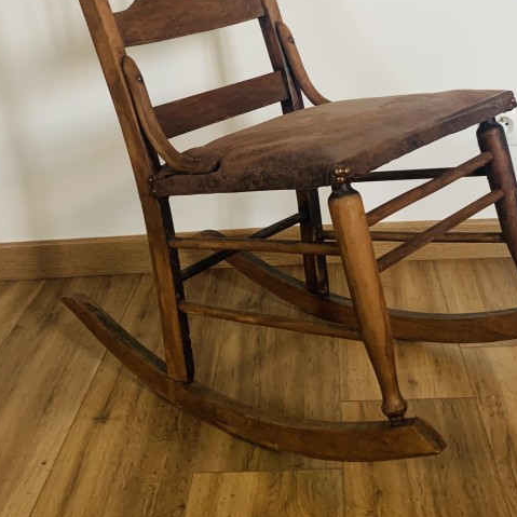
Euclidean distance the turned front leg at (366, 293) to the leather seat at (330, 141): 0.2 m
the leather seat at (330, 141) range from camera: 1.6 m
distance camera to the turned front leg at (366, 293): 1.6 m
